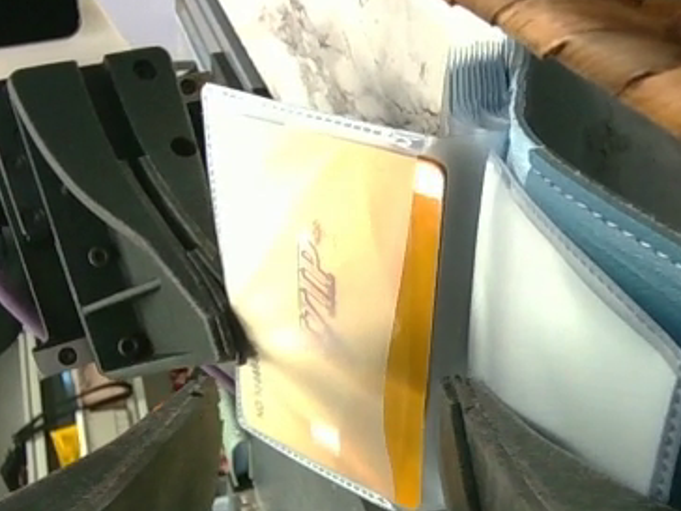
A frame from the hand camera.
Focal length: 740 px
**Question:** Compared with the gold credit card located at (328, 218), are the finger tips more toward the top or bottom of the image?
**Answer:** bottom

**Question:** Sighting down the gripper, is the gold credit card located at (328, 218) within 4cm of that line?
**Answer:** yes

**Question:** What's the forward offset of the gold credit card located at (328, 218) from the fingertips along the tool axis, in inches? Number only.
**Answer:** 1.0

